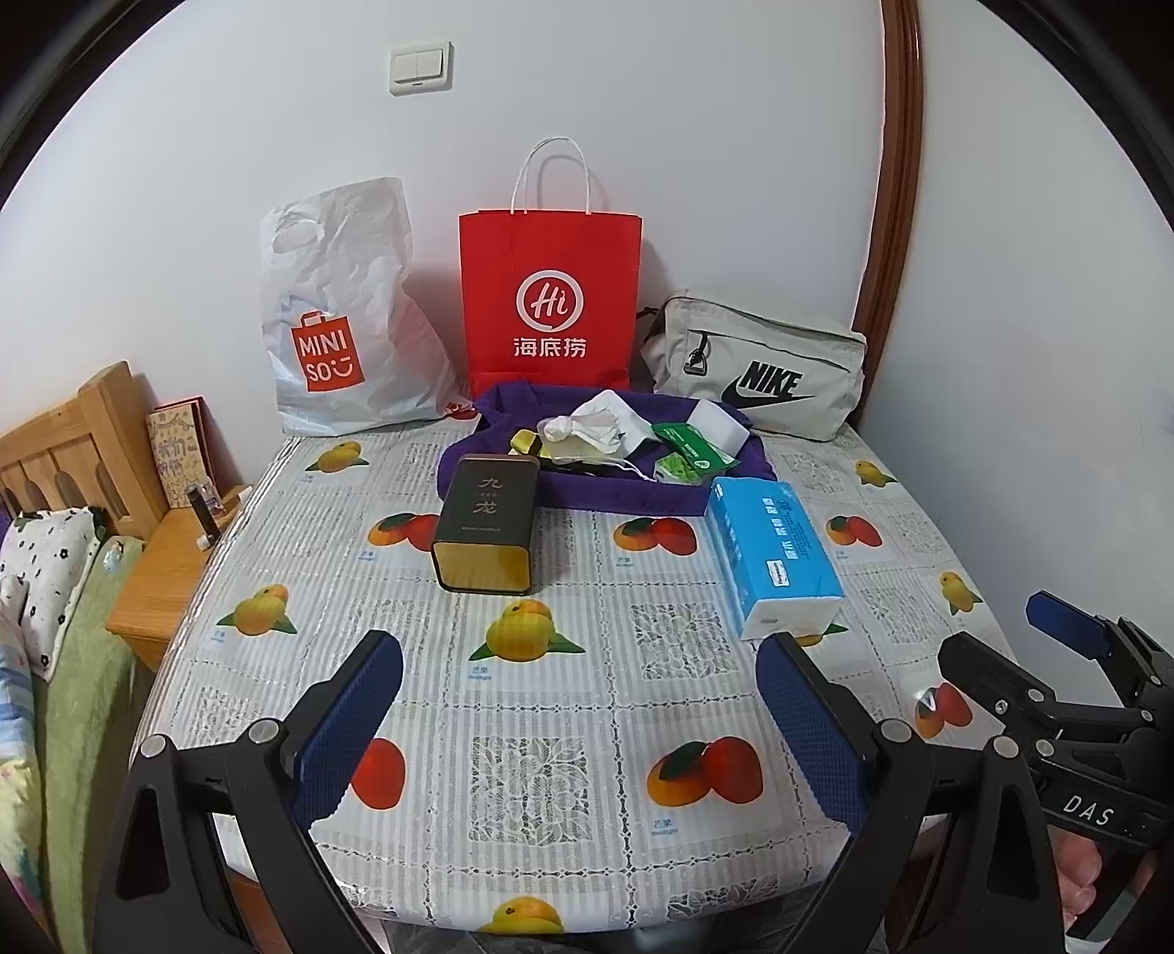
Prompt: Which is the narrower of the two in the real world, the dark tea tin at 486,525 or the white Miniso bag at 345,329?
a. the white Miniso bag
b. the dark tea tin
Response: b

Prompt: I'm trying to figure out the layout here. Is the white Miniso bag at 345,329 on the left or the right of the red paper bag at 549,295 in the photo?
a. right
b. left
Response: b

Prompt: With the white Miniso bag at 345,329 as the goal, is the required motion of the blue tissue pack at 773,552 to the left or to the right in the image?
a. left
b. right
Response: a

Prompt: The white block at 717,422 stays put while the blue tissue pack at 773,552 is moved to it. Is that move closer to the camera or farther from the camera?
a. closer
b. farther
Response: b

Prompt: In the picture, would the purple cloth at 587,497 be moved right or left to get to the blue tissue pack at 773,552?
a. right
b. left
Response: a

